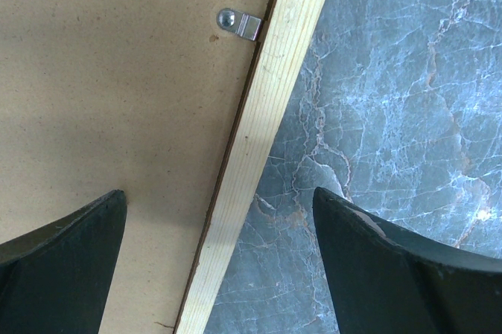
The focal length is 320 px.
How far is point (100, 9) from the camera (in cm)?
11.6
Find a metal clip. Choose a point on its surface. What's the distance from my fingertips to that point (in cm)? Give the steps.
Where the fingertips would meet: at (218, 196), depth ≈ 14.9 cm
Metal clip: at (236, 21), depth ≈ 11.5 cm
Forward = object depth - fingertip depth = 11.5 - 14.9 = -3.4 cm
Right of the fingertips ≈ 0.7 cm
Down from the fingertips ≈ -6.7 cm
Distance = √(forward² + right² + down²) = √((-3.4)² + 0.7² + (-6.7)²) = 7.5 cm
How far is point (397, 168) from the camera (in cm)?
14.9
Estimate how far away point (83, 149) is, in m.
0.14
